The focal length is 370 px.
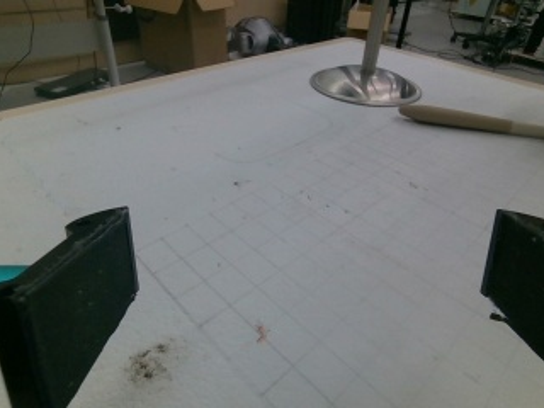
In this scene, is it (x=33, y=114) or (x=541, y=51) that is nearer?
(x=33, y=114)

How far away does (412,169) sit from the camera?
33.2 cm

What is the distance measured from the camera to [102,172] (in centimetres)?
30.5

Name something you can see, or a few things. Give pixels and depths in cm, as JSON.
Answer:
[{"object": "spatula", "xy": [488, 124], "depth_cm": 39.9}]

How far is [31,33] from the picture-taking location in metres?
1.603

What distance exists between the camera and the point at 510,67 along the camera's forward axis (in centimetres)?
296.6

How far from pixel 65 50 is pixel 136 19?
760 millimetres

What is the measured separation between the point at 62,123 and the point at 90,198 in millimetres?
147

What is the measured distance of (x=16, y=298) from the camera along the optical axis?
0.055 m

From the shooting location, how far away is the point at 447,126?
1.351ft

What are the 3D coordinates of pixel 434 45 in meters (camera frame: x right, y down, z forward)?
(1.436, -1.407, 3.248)

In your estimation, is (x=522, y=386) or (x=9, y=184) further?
(x=9, y=184)

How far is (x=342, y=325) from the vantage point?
19.6 cm

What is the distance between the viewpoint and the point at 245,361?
7.02 inches

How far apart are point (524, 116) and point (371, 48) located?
0.205m

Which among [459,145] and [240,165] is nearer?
[240,165]

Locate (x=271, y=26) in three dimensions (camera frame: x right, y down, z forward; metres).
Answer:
(-0.007, -1.216, 2.520)

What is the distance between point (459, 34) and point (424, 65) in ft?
10.941
